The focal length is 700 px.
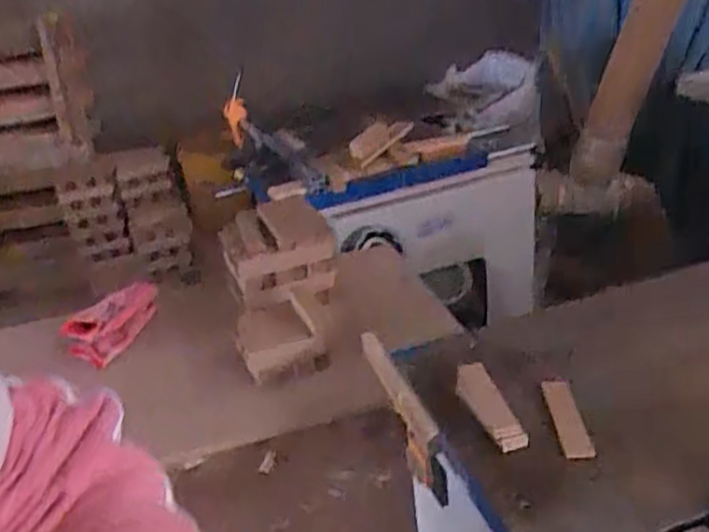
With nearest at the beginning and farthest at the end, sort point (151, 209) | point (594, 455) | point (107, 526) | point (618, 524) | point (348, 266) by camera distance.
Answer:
point (107, 526)
point (618, 524)
point (594, 455)
point (348, 266)
point (151, 209)

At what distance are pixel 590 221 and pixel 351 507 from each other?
1608 millimetres

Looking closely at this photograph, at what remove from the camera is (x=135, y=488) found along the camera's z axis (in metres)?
0.32

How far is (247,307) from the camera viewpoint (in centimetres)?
113.0

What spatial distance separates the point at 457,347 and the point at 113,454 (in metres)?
0.63

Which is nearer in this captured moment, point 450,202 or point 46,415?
point 46,415

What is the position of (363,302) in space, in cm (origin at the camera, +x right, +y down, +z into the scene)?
(1.8, 7.5, 142.6)

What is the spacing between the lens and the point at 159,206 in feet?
6.98

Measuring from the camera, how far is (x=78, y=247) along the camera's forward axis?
2295mm

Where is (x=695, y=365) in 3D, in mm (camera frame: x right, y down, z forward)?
(387, 113, 795)

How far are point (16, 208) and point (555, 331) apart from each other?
2289 mm

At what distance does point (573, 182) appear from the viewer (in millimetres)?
1745

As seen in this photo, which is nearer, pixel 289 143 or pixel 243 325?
pixel 243 325

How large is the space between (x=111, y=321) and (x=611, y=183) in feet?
3.98

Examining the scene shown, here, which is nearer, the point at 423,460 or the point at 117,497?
the point at 117,497

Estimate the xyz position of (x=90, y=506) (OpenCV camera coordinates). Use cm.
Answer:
(-11.3, 10.3, 30.0)

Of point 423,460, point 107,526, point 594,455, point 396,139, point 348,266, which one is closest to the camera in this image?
point 107,526

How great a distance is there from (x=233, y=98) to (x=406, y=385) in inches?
60.91

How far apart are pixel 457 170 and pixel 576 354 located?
2.594 feet

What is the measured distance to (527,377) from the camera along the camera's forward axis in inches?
33.74

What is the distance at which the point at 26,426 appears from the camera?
0.31m

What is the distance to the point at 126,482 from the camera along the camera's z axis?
12.64 inches

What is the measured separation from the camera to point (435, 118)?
1951mm
